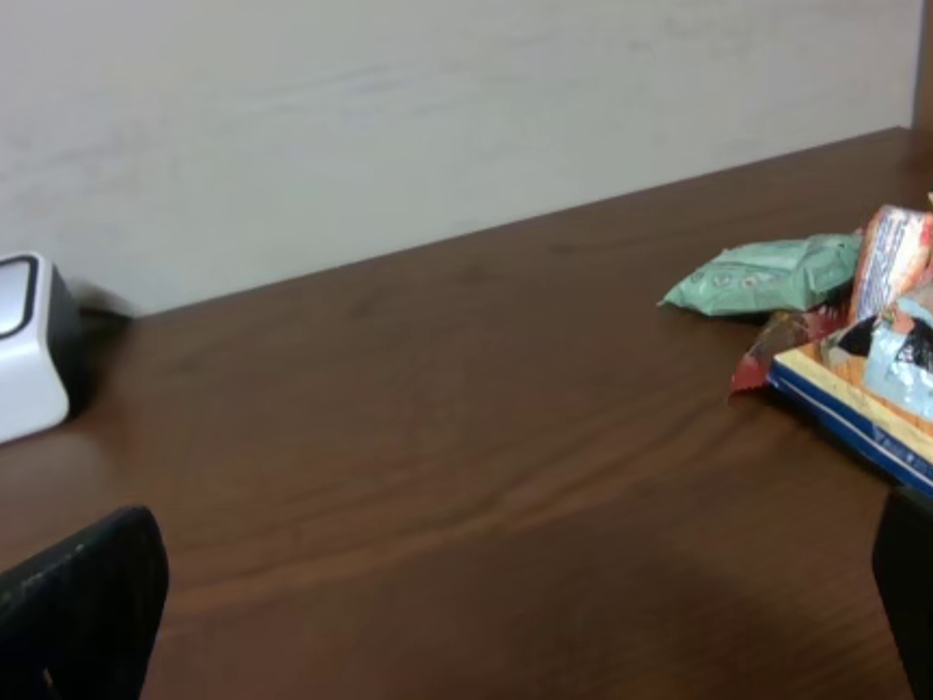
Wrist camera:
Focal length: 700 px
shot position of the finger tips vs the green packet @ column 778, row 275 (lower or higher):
lower
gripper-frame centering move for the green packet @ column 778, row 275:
right by 0.157 m / down by 0.081 m
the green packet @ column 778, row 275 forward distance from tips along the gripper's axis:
0.308 m
